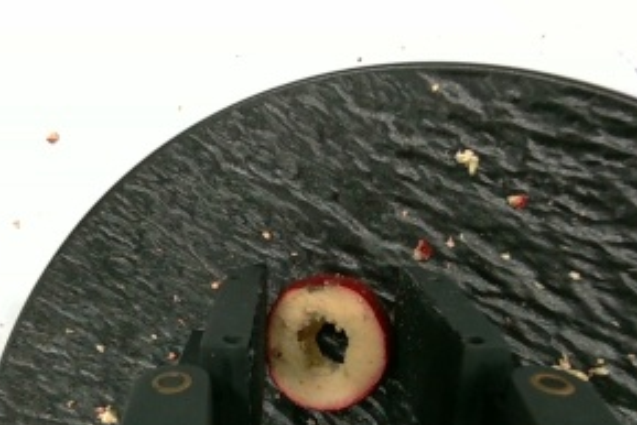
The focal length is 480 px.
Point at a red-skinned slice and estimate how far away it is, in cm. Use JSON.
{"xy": [325, 384], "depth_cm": 8.6}
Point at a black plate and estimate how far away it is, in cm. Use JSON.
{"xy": [318, 166], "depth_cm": 11.7}
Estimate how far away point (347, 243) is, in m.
0.12
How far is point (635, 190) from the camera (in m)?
0.10
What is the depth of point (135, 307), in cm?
12.7
